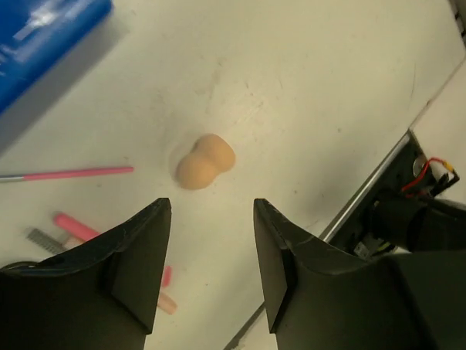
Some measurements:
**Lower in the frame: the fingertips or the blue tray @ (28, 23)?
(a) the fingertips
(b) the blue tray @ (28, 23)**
a

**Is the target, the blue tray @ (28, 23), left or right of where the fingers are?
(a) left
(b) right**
a

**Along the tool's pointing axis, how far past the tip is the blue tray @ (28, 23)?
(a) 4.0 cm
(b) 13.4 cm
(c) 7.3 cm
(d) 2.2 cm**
b

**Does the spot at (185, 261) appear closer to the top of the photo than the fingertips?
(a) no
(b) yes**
a

